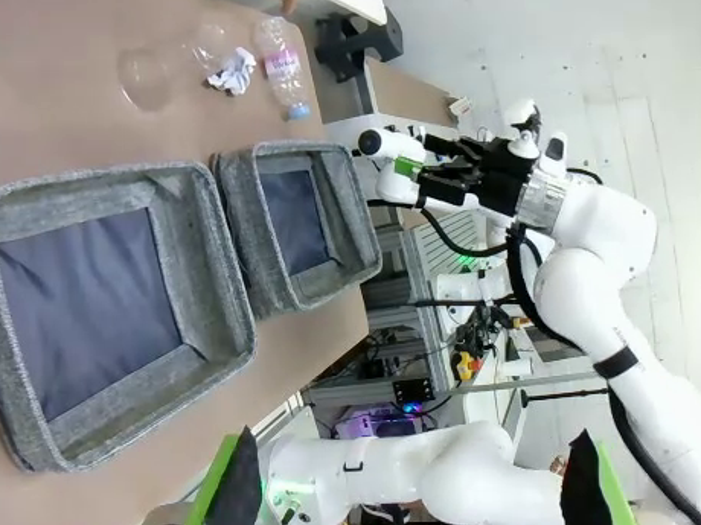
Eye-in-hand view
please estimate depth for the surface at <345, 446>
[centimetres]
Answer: approximately 87.9 cm
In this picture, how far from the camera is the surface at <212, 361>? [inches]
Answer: approximately 23.5 in
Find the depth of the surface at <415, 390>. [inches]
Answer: approximately 78.5 in
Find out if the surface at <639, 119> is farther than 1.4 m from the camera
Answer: yes
